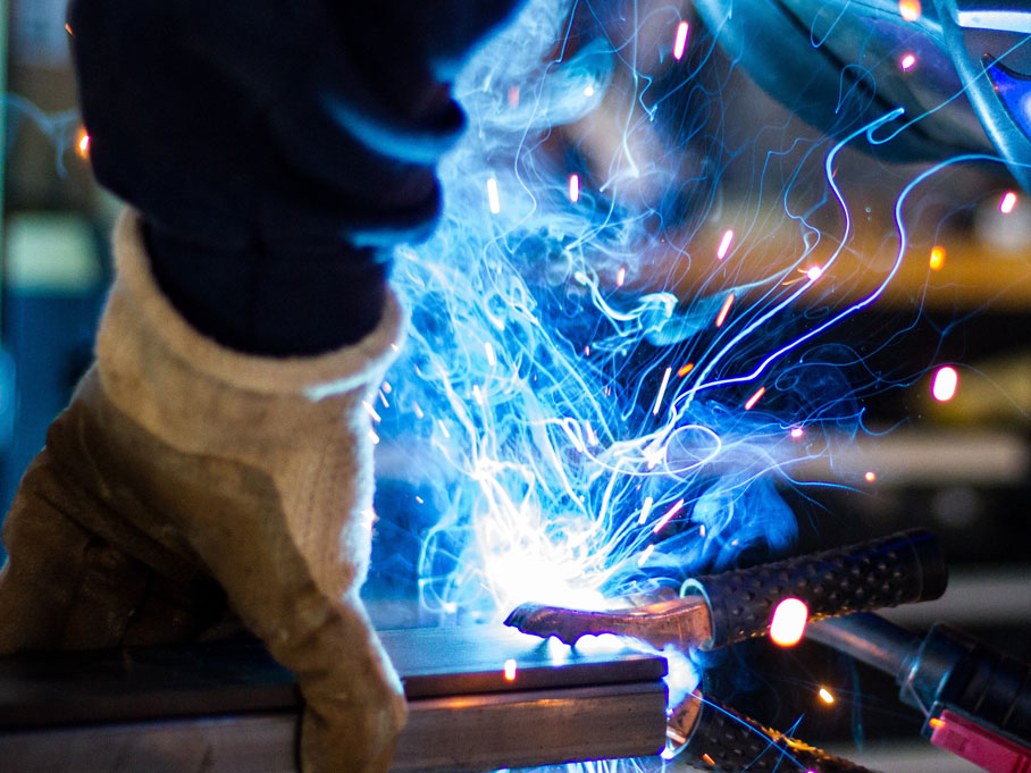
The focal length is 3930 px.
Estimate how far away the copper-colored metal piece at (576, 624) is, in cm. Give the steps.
Endpoints: (505, 623), (710, 612)
Physical size: about 7.3 cm
Size in pixels = sqrt((710 - 505)^2 + (623 - 612)^2) = 205 px
Depth = focal length * physical size / size in pixels = 3930 * 7.3 / 205 = 139.9 cm
